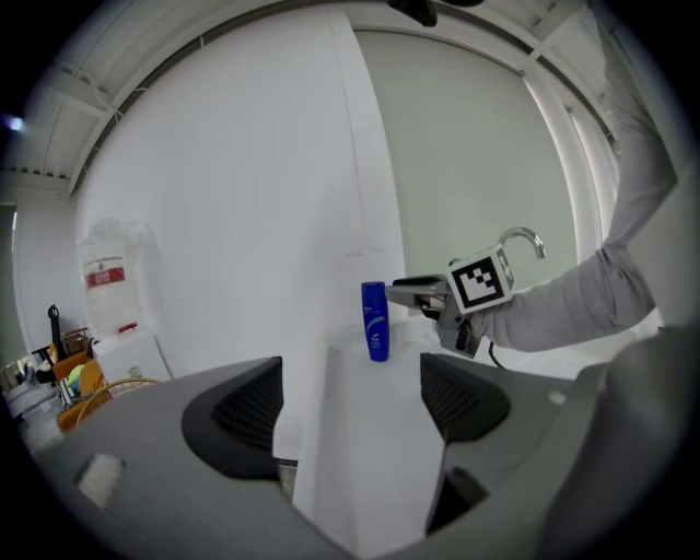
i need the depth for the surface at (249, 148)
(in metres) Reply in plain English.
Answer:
0.374 m, roughly.
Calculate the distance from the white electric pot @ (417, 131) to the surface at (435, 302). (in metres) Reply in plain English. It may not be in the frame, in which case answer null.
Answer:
null
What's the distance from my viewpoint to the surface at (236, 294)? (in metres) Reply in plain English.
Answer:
Estimated at 0.429 m.
